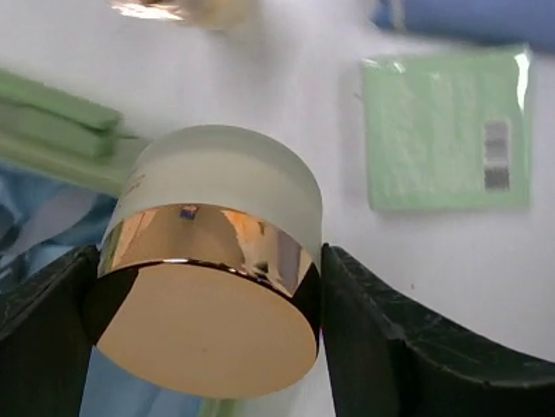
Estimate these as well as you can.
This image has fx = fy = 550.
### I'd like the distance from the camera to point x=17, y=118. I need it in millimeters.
252 mm

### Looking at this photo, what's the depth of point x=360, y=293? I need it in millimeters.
107 mm

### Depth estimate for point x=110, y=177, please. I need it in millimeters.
224 mm

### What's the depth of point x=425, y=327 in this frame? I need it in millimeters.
91 mm

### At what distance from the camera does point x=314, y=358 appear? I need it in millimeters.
127 mm

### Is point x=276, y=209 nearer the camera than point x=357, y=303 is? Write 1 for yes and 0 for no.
0

